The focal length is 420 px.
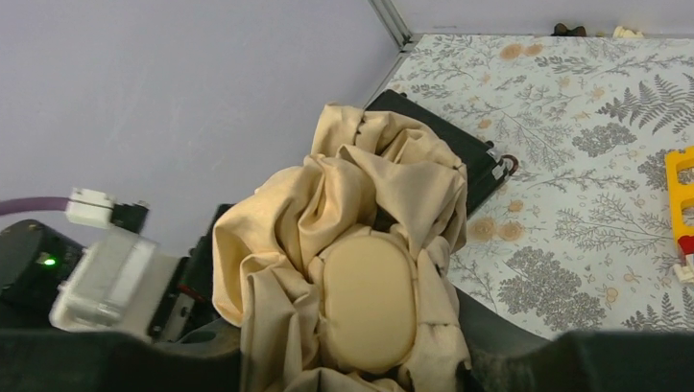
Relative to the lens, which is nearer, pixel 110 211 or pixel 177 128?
pixel 110 211

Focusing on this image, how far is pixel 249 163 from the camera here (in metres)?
0.842

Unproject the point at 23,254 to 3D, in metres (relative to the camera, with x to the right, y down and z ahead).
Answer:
(-0.181, 0.033, 0.238)

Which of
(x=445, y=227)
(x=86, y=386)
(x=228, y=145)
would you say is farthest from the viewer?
(x=228, y=145)

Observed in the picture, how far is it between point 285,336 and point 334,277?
0.049 ft

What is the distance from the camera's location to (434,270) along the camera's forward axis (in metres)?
0.085

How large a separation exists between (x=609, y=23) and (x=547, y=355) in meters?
0.763

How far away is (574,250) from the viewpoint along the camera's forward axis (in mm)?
483

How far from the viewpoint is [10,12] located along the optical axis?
22.61 inches

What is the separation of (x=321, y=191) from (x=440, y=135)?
1.817 feet

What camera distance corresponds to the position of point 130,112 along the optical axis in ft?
2.266

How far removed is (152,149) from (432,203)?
727 millimetres

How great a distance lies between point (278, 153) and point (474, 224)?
1.495ft

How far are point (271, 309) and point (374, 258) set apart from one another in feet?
0.080

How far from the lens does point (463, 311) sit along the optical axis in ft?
0.286

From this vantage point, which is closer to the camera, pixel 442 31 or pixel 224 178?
pixel 224 178

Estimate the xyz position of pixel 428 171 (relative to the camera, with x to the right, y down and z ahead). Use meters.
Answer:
(0.020, -0.006, 0.099)

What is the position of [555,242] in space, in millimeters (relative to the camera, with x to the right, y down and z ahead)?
(260, 58, 502)

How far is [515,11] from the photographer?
28.39 inches

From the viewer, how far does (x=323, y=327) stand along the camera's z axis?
0.266 ft

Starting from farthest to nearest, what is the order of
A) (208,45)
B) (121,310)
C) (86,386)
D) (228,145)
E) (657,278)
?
(228,145) → (208,45) → (657,278) → (121,310) → (86,386)

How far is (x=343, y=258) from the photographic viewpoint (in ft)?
0.282

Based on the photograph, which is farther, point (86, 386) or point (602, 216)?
point (602, 216)
